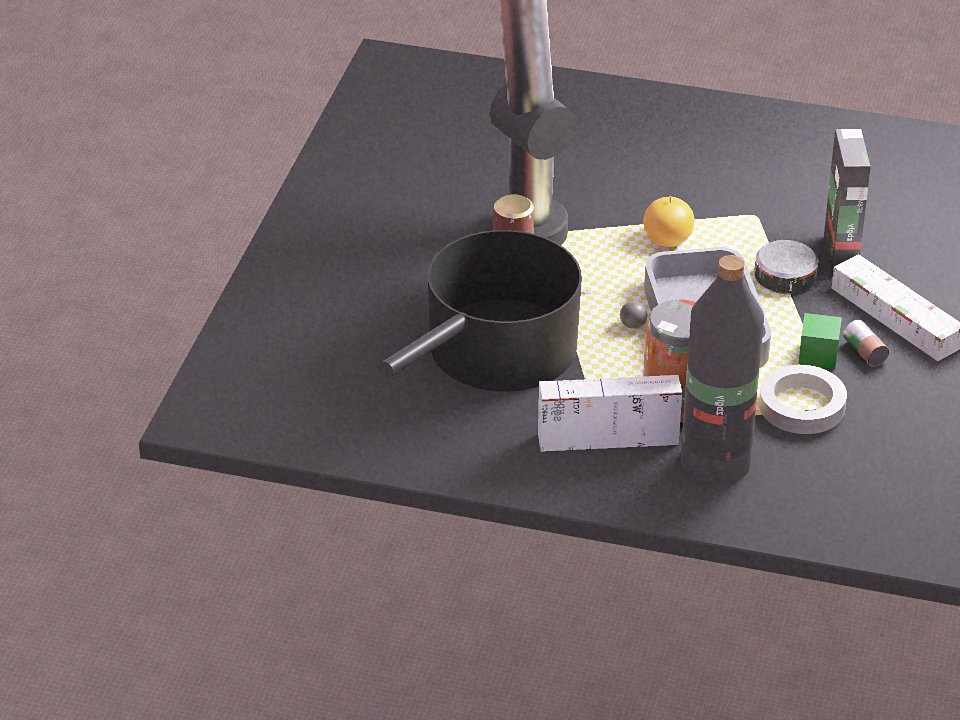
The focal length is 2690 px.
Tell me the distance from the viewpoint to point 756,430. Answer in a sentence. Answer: I'd say 3.4 m.
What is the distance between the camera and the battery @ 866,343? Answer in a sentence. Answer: That's 3.5 m.
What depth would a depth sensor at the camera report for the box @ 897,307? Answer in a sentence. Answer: The camera is 3.6 m from the box @ 897,307.
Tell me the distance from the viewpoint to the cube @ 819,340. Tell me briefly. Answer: Depth: 3.5 m.
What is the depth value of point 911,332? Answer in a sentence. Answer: I'd say 3.6 m.
